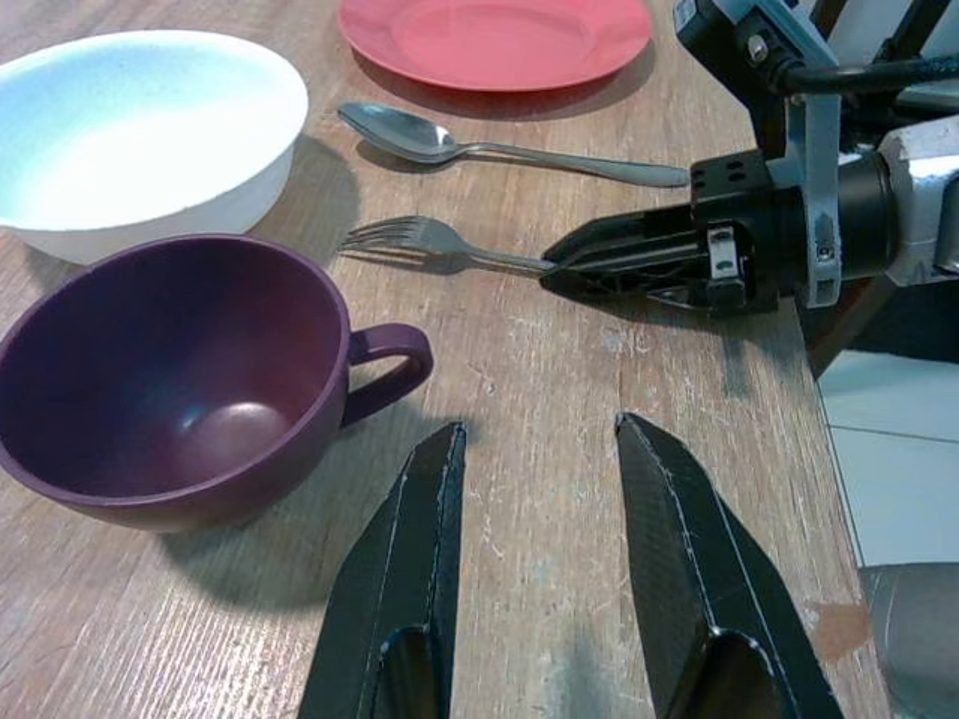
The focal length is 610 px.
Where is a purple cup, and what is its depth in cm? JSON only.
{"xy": [164, 375], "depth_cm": 21.3}
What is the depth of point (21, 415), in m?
0.167
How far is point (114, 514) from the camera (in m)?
0.149
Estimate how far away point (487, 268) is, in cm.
28.4
